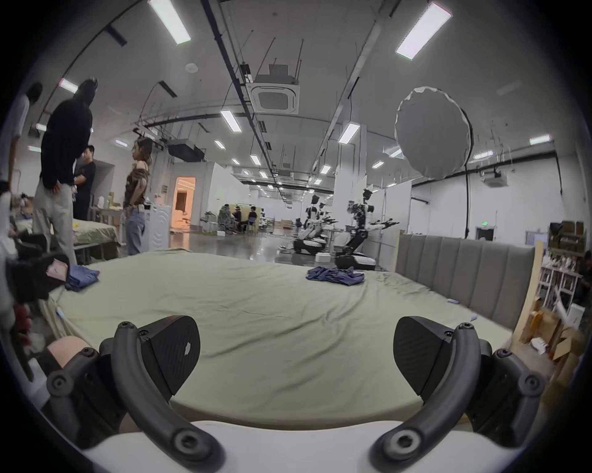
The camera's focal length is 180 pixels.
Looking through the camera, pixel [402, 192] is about 2.85 metres away.
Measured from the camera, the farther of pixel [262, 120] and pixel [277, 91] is pixel [262, 120].
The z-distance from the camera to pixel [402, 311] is 0.61 metres.
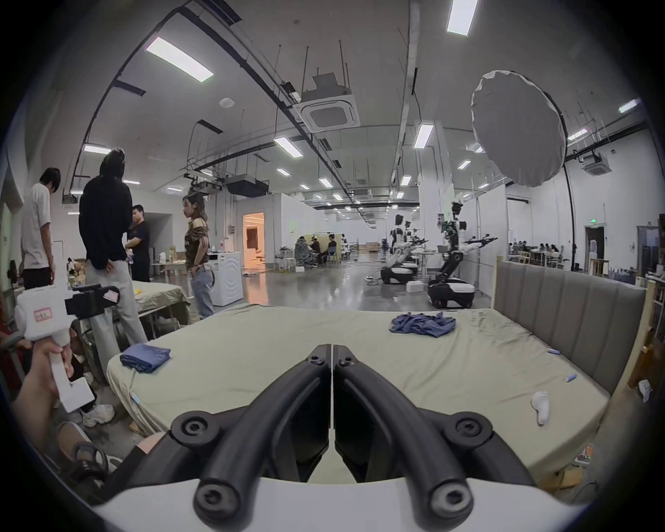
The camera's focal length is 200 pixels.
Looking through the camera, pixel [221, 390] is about 0.49 metres away.
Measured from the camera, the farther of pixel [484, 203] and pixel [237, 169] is pixel [237, 169].
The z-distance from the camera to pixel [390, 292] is 3.75 metres.
